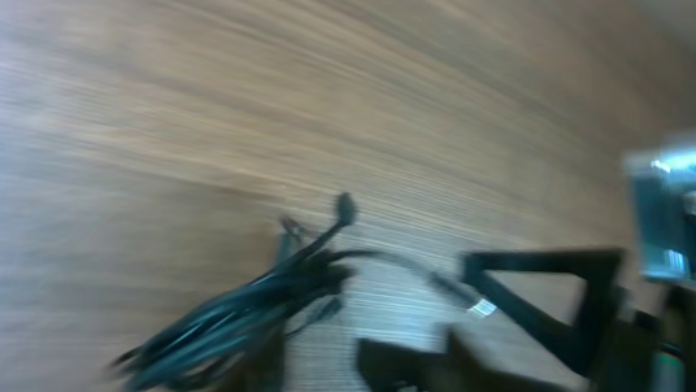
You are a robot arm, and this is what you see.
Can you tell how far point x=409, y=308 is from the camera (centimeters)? 32.7
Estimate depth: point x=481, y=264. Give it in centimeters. 22.3
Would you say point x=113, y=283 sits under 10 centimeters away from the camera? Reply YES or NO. NO
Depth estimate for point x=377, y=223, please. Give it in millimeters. 321
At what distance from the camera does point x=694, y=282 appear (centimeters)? 11.0
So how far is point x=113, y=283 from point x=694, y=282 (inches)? 10.0
